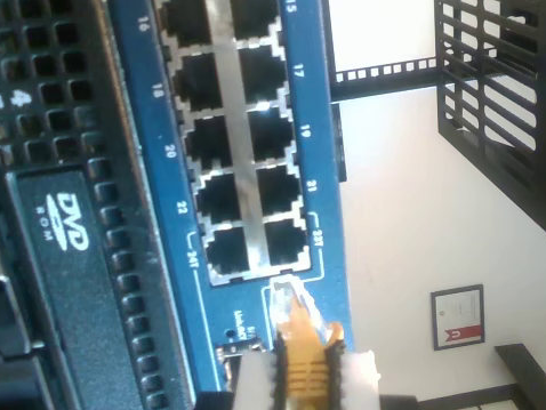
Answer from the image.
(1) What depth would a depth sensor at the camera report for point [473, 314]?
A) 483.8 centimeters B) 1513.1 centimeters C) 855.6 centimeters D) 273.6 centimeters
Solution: A)
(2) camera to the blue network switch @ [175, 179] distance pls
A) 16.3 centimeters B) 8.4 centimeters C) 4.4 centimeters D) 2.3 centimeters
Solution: A)
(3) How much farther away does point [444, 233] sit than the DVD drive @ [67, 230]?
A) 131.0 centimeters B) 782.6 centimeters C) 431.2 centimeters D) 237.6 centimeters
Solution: C)
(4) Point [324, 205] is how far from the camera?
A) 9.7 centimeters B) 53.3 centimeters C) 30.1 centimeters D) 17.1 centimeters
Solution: D)
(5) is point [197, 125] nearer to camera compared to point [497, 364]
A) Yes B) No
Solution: A)
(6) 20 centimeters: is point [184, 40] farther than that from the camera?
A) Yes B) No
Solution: B)
